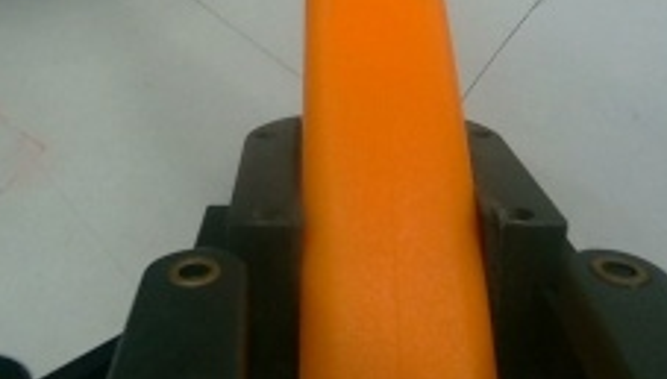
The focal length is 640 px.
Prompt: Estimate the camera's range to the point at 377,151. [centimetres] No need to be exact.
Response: 9

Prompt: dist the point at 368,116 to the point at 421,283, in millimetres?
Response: 25

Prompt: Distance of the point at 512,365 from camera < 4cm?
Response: No.

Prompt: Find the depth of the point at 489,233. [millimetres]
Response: 81

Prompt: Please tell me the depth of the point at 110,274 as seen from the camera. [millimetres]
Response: 201

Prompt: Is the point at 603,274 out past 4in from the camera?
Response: No.

